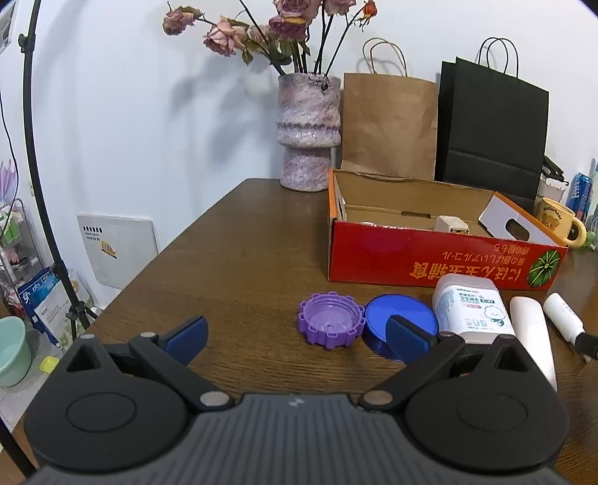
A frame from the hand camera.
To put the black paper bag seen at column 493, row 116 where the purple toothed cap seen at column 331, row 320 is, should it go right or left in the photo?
Left
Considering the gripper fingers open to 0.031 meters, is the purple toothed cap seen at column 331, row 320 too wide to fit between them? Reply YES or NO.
YES
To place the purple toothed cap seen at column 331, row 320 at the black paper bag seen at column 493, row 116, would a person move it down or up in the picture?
Up
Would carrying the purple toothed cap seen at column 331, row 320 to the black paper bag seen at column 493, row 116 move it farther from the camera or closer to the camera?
Farther
